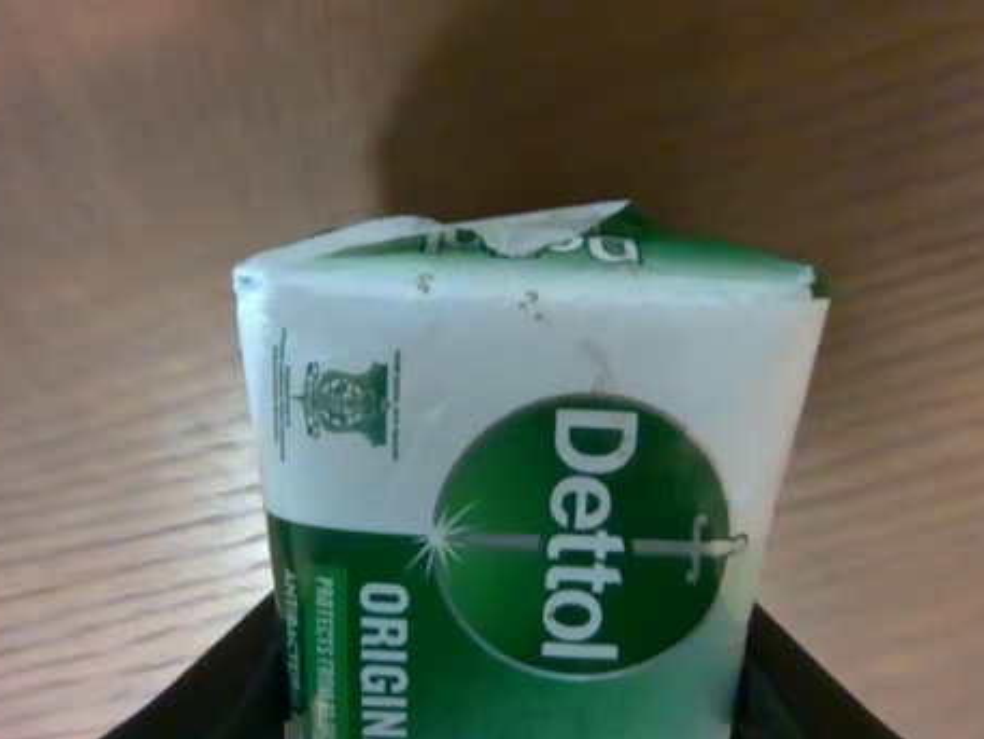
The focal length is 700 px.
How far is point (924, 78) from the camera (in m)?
0.089
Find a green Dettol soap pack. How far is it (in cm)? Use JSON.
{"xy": [528, 373], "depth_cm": 5.8}
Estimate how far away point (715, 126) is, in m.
0.092
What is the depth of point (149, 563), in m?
0.121
